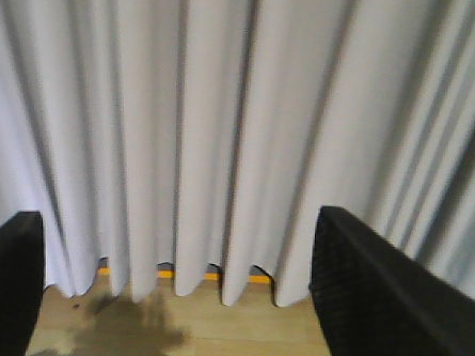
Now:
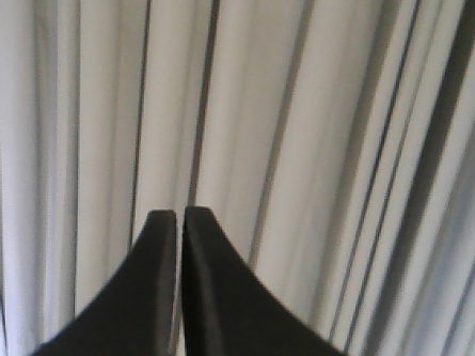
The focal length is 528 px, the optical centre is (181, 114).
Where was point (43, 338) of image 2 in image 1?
[102, 254]
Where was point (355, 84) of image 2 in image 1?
[420, 16]
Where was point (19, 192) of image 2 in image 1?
[67, 135]
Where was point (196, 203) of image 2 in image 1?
[243, 142]
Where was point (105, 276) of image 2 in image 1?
[155, 206]
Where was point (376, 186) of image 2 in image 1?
[435, 124]
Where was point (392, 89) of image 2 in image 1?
[462, 23]
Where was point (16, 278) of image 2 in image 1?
[72, 208]
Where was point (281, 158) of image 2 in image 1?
[332, 98]
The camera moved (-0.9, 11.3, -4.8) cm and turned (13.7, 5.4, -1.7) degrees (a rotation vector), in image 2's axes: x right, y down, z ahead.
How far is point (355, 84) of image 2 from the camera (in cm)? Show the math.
Match in image 1: (420, 16)
Lens distortion: small
Without the rotation = (420, 16) rotated by (-13.7, -5.4, 1.7) degrees = (360, 151)
Parallax in y = 151 − 84 = 67 px
Pixels from centre = 151 − 114 = 37 px
Depth = (focal length × move down − pixels from centre × move ahead) / parallax = (528 × 11.3 − 37 × (-4.8)) / 67 = (5966.4 − (-177.6)) / 67 = 6144 / 67 = 91.7 cm
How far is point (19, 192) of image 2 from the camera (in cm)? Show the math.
Match in image 1: (67, 135)
Lens distortion: small
Without the rotation = (67, 135) rotated by (-13.7, -5.4, 1.7) degrees = (5, 263)
Parallax in y = 263 − 192 = 71 px
Pixels from centre = 263 − 114 = 149 px
Depth = (focal length × move down − pixels from centre × move ahead) / parallax = (528 × 11.3 − 149 × (-4.8)) / 71 = (5966.4 − (-715.2)) / 71 = 6681.6 / 71 = 94.1 cm
